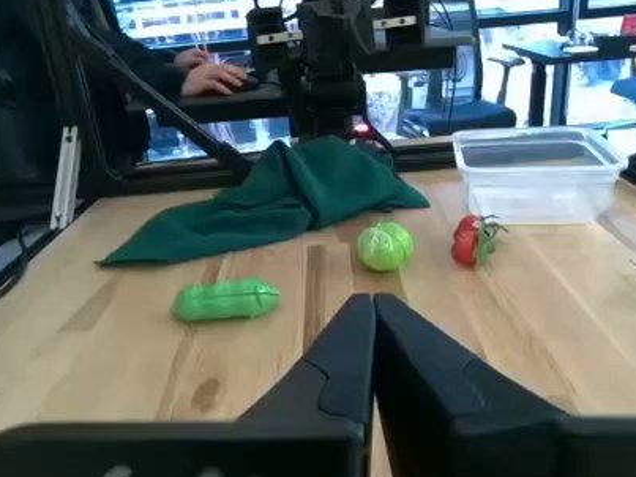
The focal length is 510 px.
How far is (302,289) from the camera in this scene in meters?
0.46

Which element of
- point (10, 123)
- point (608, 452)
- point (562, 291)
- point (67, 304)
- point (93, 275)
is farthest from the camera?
point (10, 123)

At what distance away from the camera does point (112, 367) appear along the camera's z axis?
0.38 m

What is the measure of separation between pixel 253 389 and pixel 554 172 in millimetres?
375

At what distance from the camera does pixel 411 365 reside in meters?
0.07

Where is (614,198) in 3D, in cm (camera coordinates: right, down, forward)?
(34.4, -4.7, 58.3)

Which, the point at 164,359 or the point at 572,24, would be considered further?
the point at 572,24

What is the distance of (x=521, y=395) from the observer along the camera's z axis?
0.06 meters

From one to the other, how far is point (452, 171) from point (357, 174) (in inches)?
6.89

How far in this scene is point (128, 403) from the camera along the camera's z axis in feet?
1.13

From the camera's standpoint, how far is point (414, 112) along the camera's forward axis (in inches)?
108.76

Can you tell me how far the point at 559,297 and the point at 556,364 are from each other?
0.09 metres

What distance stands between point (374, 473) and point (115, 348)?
227mm

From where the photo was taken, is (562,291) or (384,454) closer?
(384,454)

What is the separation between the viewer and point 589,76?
3329mm

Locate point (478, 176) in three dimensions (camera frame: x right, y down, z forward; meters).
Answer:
(0.166, -0.065, 0.524)

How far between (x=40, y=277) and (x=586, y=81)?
366.7cm

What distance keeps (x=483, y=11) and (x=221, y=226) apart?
3.31m

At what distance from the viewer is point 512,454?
0.140 feet

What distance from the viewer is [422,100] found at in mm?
2867

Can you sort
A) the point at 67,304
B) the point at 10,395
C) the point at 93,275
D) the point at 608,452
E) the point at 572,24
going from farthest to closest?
the point at 572,24 → the point at 93,275 → the point at 67,304 → the point at 10,395 → the point at 608,452

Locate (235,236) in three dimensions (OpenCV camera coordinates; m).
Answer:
(-0.088, -0.003, 0.556)

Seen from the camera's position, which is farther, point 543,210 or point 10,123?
point 10,123
